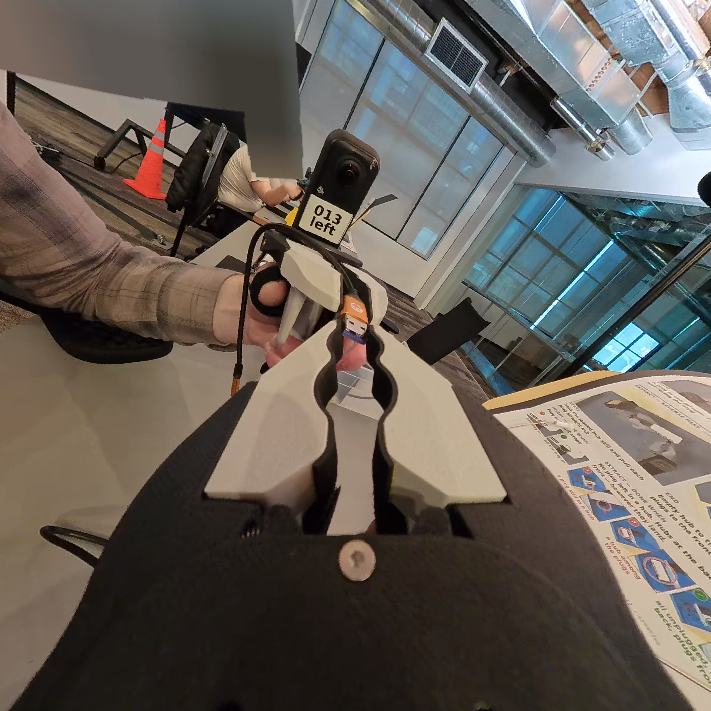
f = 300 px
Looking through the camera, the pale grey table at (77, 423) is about 0.30 m away.
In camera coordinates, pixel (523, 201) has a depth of 4.71 m.
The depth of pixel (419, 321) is 4.80 m.
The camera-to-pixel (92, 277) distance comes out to 0.37 m.
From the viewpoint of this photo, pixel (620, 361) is 4.59 m away.
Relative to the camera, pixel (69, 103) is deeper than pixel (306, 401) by 3.54 m.
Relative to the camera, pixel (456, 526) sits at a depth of 0.06 m.
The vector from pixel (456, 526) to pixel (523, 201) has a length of 5.89 m.
